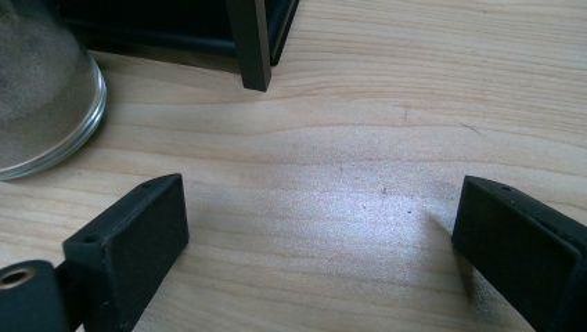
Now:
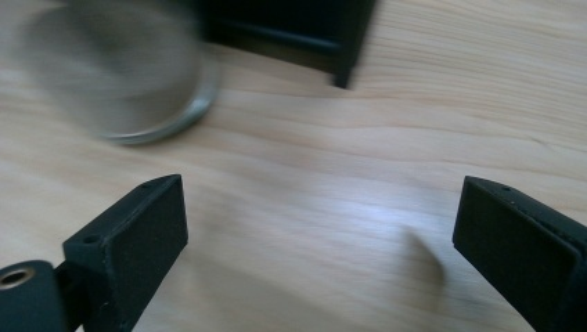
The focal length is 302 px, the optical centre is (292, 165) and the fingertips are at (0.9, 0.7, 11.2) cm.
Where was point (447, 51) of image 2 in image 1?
[371, 38]
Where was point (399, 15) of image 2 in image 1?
[319, 4]
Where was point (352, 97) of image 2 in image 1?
[268, 99]
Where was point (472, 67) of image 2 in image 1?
[398, 52]
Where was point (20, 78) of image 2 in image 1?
out of view
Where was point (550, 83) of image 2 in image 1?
[479, 62]
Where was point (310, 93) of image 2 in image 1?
[220, 99]
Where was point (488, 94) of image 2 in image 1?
[414, 81]
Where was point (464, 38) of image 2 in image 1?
[389, 21]
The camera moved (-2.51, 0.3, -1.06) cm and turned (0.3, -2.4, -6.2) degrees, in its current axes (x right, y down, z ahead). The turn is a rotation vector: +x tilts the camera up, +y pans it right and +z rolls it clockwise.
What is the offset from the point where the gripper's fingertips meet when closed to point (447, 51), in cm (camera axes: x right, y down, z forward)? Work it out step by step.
Match in image 1: (371, 38)
Lens distortion: small
Without the rotation = (371, 38) rotated by (-0.3, 2.4, 6.2) degrees = (398, 48)
Shift in x = 398 − 447 = -49 px
Pixels from centre = 398 − 292 = 106 px
Depth = (focal length × move right − pixels from centre × move ahead) ÷ shift = (302 × (-2.51) − 106 × (-1.06)) ÷ (-49) = (-758.02 − (-112.36)) ÷ (-49) = -645.66 ÷ (-49) = 13.2 cm
Right of the camera = (x − centre x) × depth ÷ focal length = (447 − 292) × 13.2 ÷ 302 = 6.8 cm
Down from the camera = (y − centre y) × depth ÷ focal length = (51 − 165) × 13.2 ÷ 302 = -5.0 cm
From the fingertips = (right, down, depth) − fingertips = (6.8, -5.0, 13.2) − (0.9, 0.7, 11.2) = (5.9, -5.7, 2.0) cm
Between the fingers? no
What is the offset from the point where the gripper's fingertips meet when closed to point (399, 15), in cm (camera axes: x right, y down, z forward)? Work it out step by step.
Match in image 1: (319, 4)
Lens distortion: small
Without the rotation = (319, 4) rotated by (-0.3, 2.4, 6.2) degrees = (349, 10)
Shift in x = 349 − 399 = -50 px
Pixels from centre = 349 − 292 = 57 px
Depth = (focal length × move right − pixels from centre × move ahead) ÷ shift = (302 × (-2.51) − 57 × (-1.06)) ÷ (-50) = (-758.02 − (-60.42)) ÷ (-50) = -697.6 ÷ (-50) = 14.0 cm
Right of the camera = (x − centre x) × depth ÷ focal length = (399 − 292) × 14.0 ÷ 302 = 5.0 cm
Down from the camera = (y − centre y) × depth ÷ focal length = (15 − 165) × 14.0 ÷ 302 = -7.0 cm
From the fingertips = (right, down, depth) − fingertips = (5.0, -7.0, 14.0) − (0.9, 0.7, 11.2) = (4.1, -7.7, 2.8) cm
Between the fingers? no
